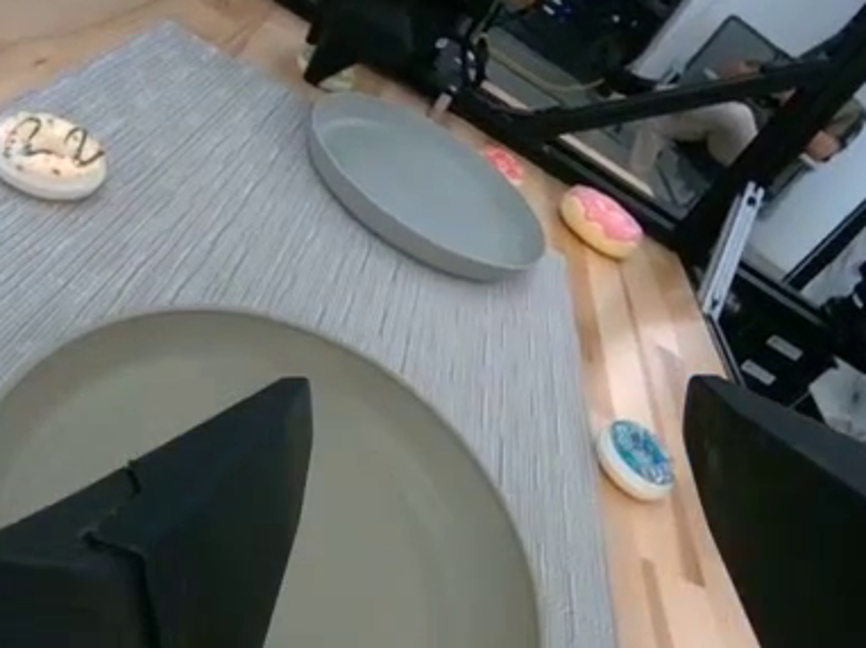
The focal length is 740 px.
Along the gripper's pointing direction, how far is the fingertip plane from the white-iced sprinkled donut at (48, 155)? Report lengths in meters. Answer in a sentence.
The white-iced sprinkled donut at (48, 155) lies ahead of the gripper tips, along the gripper axis, by 0.229 m.

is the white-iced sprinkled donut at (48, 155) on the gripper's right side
nope

